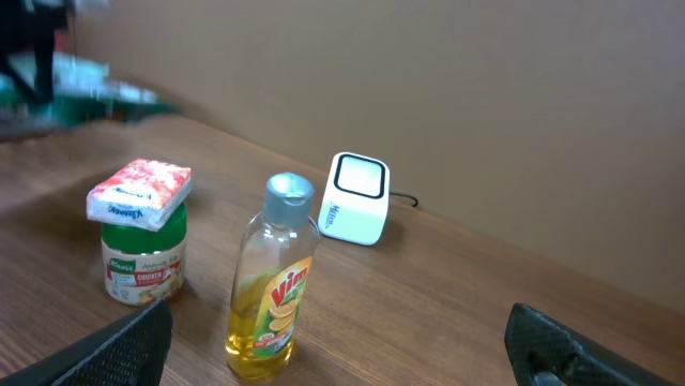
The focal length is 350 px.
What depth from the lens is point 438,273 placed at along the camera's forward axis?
1.527 feet

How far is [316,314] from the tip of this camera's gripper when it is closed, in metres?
0.27

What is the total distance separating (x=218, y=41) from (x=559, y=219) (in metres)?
0.71

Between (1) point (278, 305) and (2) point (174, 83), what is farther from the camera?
(2) point (174, 83)

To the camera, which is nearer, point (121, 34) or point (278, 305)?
point (278, 305)

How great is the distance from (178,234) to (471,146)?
46.1 centimetres

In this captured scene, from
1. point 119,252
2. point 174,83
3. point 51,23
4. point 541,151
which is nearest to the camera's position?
point 119,252

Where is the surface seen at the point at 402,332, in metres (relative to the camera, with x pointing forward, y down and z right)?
(0.354, 0.144, 0.065)

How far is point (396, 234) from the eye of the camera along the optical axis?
0.54m

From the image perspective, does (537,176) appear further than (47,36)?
Yes

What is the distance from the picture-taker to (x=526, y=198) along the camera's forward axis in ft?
1.84

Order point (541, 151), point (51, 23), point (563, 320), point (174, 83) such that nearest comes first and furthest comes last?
point (51, 23) < point (563, 320) < point (541, 151) < point (174, 83)

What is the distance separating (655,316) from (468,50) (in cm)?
47.3

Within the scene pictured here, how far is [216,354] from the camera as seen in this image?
0.28m

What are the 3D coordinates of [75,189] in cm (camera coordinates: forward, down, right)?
(44.2, -0.4, -33.9)

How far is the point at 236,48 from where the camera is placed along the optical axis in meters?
0.69

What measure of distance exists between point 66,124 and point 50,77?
0.05 m

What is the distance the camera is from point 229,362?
274mm

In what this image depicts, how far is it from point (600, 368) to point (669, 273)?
640mm

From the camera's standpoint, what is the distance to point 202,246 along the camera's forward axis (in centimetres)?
40.2

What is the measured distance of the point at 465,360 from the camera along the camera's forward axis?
1.117 ft

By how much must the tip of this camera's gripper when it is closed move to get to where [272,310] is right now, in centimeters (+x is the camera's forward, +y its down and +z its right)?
(14.9, 4.8, -4.7)

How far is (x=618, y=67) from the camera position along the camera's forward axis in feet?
1.51

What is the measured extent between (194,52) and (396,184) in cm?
51.0

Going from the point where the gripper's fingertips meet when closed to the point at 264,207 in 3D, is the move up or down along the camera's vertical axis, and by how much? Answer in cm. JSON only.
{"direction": "up", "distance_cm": 2.5}

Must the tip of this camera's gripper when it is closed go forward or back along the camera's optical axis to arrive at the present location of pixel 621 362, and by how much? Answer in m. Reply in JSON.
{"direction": "back", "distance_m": 0.032}

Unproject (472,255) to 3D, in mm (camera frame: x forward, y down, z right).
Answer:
(529, 97, 204)
